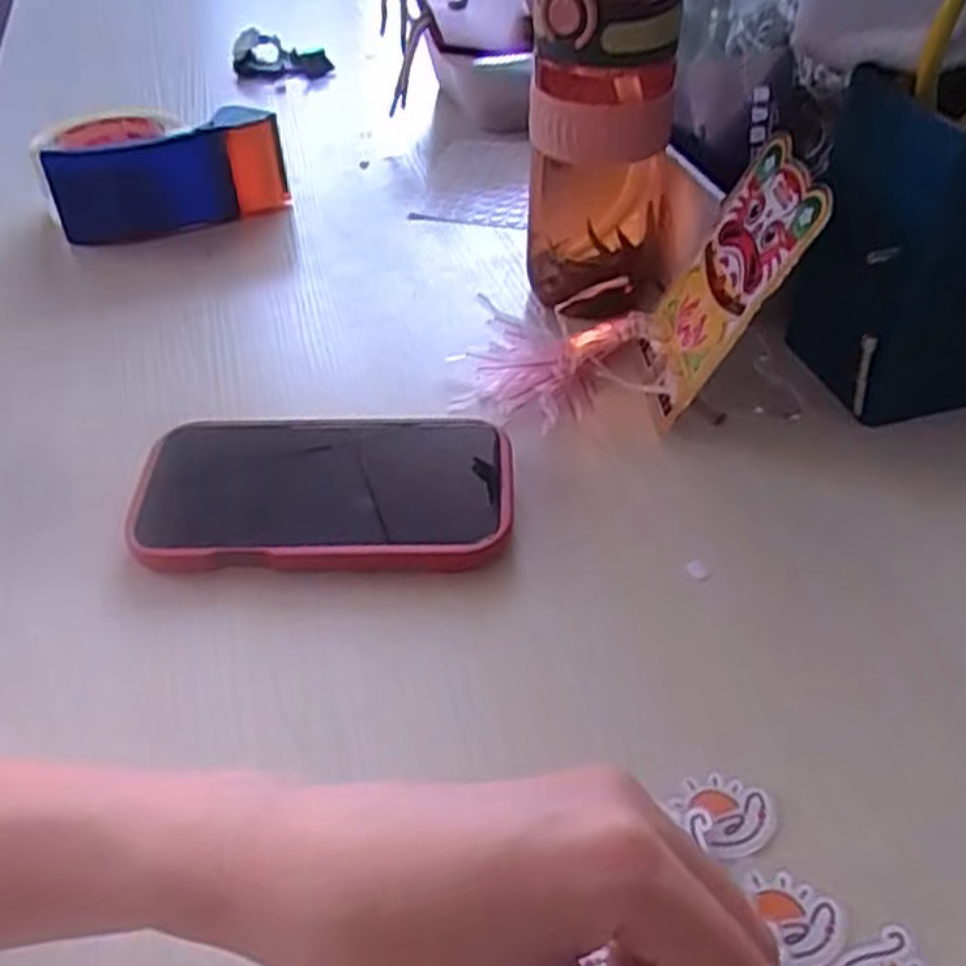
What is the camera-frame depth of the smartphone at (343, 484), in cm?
41.5
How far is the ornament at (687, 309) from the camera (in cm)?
44.6
